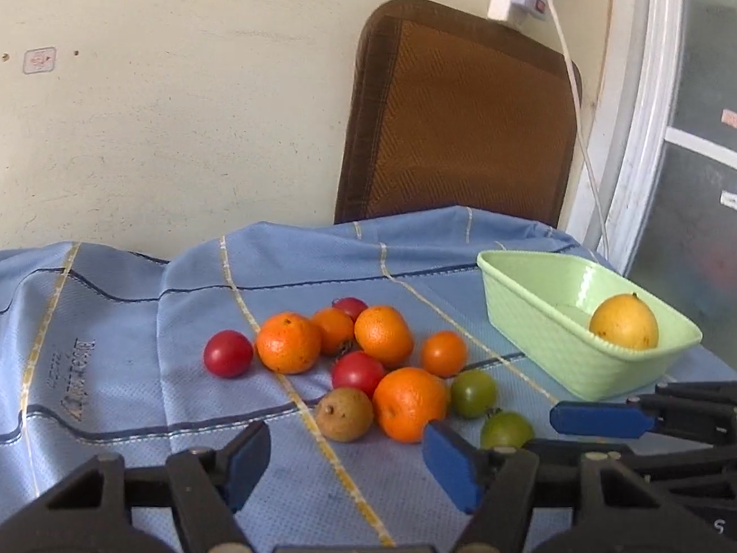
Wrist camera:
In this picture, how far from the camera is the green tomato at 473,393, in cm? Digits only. 22.0
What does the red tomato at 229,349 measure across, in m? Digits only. 0.028
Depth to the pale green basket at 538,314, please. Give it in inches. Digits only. 10.7
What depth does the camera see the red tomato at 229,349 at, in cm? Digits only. 22.8
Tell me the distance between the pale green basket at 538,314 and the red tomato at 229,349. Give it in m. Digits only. 0.204
